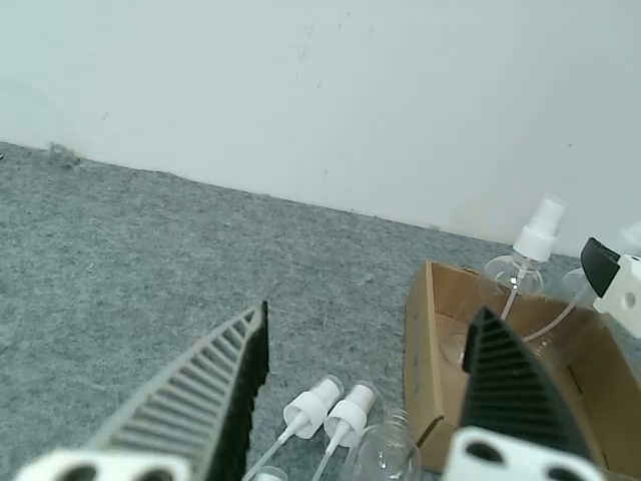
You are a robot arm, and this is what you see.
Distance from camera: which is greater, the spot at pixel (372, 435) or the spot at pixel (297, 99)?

The spot at pixel (297, 99) is the farther one.

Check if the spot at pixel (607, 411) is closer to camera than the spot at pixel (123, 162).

yes

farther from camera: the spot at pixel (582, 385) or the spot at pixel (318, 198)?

The spot at pixel (318, 198) sits farther back.

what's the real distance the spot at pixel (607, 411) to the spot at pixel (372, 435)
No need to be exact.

I get 21 centimeters.

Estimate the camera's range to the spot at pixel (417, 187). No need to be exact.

About 61 centimeters from the camera.

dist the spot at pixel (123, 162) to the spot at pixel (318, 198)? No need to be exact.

About 27 centimeters.

